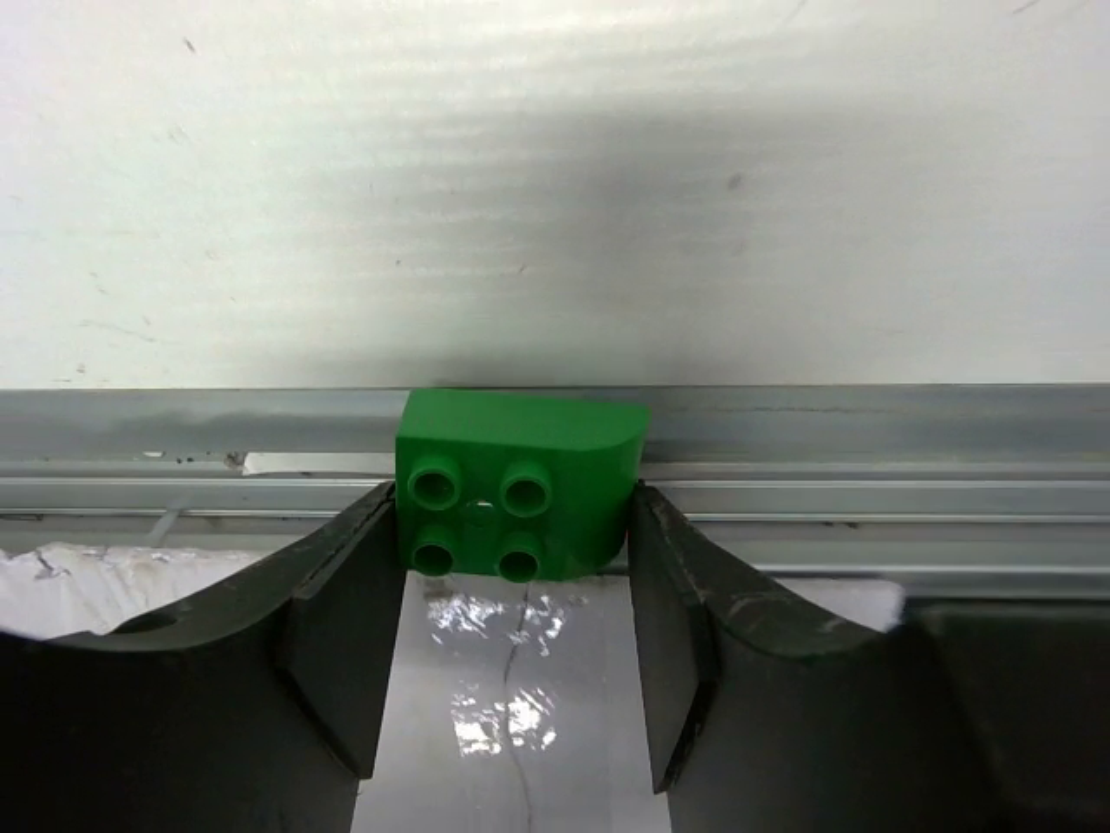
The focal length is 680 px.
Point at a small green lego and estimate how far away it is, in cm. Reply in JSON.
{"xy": [514, 481], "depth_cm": 12.5}
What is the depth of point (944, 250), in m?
0.124
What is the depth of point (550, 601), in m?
0.169
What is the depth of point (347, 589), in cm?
9.9
